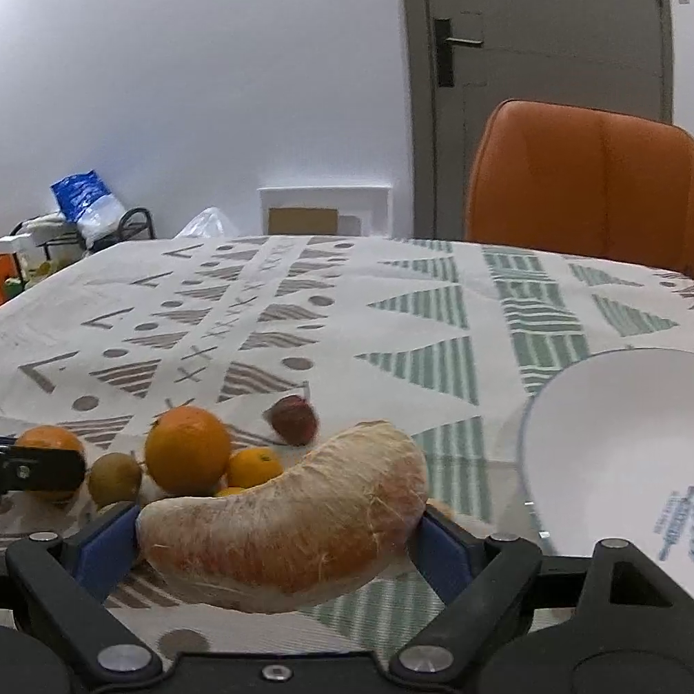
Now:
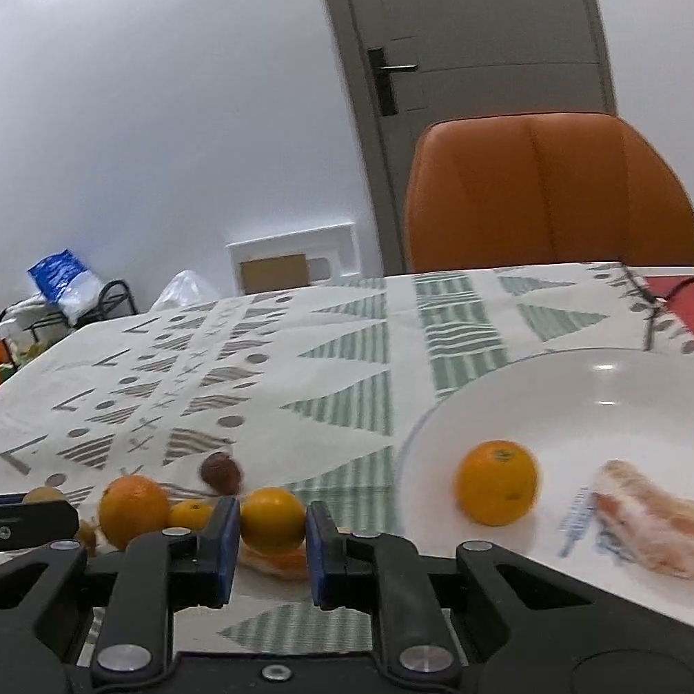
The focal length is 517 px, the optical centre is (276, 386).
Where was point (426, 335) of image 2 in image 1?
[504, 307]
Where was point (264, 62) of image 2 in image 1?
[327, 12]
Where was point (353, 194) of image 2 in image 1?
[396, 158]
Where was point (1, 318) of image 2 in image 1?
[15, 232]
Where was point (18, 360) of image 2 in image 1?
[27, 277]
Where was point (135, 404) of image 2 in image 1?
[182, 330]
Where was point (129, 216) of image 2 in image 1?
[163, 145]
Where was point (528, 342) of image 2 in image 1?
[606, 334]
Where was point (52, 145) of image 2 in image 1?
[93, 64]
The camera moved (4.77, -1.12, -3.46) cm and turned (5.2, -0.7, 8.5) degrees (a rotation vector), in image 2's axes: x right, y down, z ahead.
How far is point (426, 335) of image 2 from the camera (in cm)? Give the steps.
Same point in image 1: (504, 307)
Lens distortion: too large to triangulate
Estimated depth ≈ 39.3 cm
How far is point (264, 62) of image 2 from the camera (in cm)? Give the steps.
Same point in image 1: (327, 12)
Lens distortion: too large to triangulate
Estimated depth ≈ 145.7 cm
